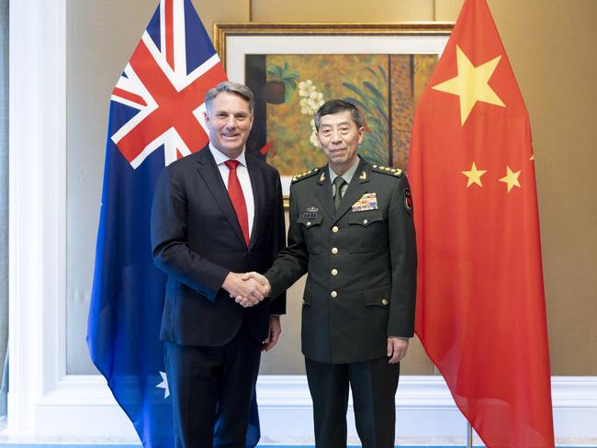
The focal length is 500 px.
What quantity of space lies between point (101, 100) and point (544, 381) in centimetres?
251

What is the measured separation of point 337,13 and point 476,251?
145 centimetres

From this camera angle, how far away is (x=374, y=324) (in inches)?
65.7

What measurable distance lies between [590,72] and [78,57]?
2712mm

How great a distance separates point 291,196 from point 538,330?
3.77ft

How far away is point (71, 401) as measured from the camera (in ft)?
8.71

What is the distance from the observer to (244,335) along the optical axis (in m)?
1.71

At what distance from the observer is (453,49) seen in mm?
2197

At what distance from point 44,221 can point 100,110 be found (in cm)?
66

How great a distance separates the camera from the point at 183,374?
1651 millimetres

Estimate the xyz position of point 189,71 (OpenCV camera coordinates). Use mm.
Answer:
(-477, -671, 2213)

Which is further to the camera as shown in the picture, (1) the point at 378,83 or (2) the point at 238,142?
(1) the point at 378,83

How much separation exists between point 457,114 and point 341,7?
3.20 feet

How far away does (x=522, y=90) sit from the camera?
2654 millimetres

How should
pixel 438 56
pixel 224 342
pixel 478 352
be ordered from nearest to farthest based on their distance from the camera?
pixel 224 342, pixel 478 352, pixel 438 56

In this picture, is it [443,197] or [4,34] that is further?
[4,34]

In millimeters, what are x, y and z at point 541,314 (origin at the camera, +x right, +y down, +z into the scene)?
(992, 370, 2061)

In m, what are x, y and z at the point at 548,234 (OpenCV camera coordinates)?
(1.32, 0.06, 2.67)

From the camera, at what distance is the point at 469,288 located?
2.17 metres

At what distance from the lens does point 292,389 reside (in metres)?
2.66

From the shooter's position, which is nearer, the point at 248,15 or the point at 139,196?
the point at 139,196

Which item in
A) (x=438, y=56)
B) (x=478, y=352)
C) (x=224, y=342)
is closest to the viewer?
(x=224, y=342)

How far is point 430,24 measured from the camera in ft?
8.55
